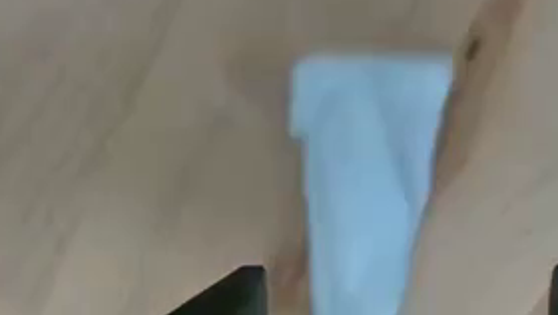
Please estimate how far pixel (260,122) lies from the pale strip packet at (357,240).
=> 1.2 inches
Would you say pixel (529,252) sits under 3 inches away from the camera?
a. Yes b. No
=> b
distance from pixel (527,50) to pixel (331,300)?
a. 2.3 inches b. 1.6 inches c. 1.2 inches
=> a
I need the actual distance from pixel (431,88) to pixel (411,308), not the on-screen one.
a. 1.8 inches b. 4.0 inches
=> a
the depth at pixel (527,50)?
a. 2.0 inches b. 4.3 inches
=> b
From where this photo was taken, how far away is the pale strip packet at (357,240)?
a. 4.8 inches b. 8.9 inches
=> a
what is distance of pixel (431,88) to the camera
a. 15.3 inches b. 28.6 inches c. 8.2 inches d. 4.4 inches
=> d
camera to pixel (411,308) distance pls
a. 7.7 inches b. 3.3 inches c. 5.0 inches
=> c
